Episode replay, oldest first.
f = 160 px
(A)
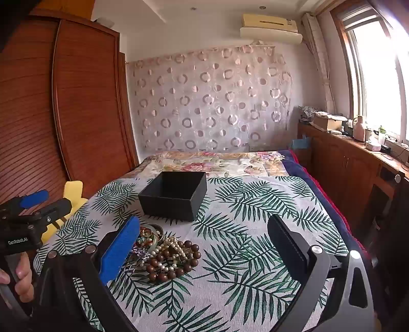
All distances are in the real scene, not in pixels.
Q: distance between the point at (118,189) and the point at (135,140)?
It comes to 6.9 feet.

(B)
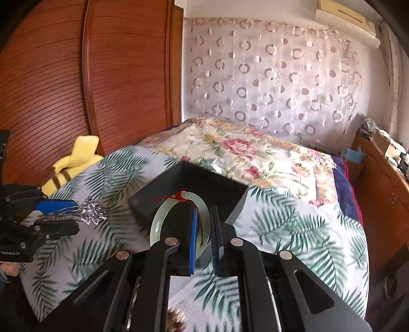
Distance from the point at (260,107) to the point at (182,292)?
Roughly 6.6 feet in a straight line.

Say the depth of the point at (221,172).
Looks like 2.6 feet.

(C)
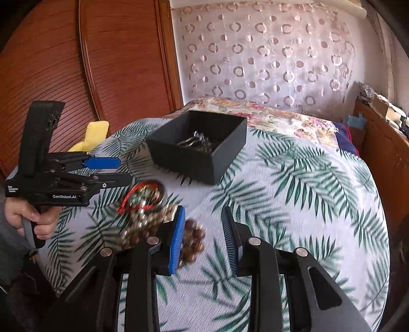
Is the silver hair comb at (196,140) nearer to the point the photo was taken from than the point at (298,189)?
no

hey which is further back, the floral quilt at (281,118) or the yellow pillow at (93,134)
That's the floral quilt.

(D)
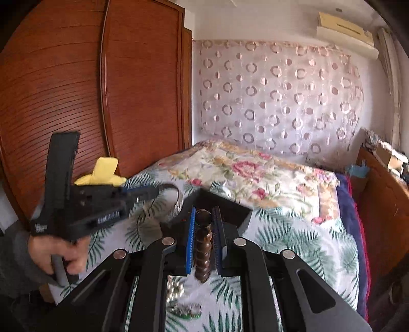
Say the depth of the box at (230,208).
About 1.0 feet from the camera.

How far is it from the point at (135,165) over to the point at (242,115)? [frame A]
It's about 4.9 feet.

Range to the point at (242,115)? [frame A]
Roughly 6.6 feet from the viewpoint.

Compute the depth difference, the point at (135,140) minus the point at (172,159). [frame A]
By about 2.8 feet.

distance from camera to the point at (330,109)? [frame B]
Approximately 4.2 feet.

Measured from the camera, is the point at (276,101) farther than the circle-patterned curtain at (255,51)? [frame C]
yes

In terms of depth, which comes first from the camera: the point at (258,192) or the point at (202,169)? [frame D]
The point at (258,192).

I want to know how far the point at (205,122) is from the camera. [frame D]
Around 7.5 feet.

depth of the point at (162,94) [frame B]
3.8 feet.

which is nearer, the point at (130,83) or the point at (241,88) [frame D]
It's the point at (130,83).

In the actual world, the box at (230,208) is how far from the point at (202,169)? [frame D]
Straight line: 2.6 feet.

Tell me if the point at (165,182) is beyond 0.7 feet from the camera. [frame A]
yes

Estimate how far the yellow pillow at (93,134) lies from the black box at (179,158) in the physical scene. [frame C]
I get 1.9 feet.

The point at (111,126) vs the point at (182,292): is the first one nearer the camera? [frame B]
no

